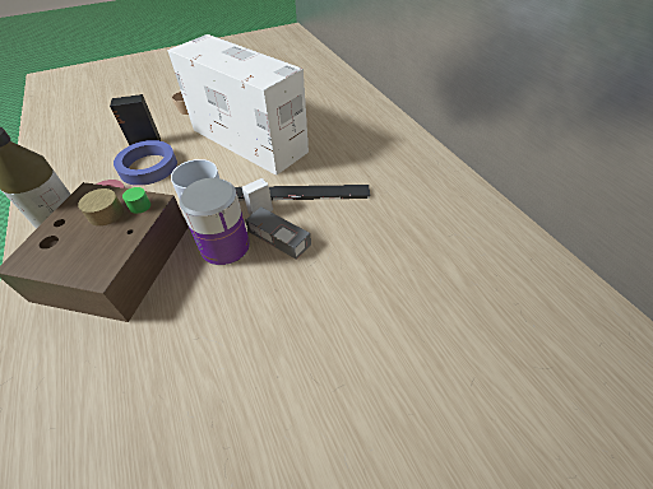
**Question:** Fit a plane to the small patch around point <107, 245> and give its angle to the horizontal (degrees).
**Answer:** 0

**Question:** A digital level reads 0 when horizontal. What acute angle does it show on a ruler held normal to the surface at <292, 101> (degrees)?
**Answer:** 0

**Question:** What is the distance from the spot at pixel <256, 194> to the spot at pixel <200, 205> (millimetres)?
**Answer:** 119

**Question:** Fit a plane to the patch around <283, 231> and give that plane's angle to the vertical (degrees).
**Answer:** 90

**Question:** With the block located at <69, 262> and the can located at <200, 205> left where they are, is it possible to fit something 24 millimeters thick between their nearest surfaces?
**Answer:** Yes

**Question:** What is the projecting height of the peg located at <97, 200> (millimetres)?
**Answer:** 27

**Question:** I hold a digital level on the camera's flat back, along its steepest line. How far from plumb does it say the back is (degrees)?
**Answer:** 50

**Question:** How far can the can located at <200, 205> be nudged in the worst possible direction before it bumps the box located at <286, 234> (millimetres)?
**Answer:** 7

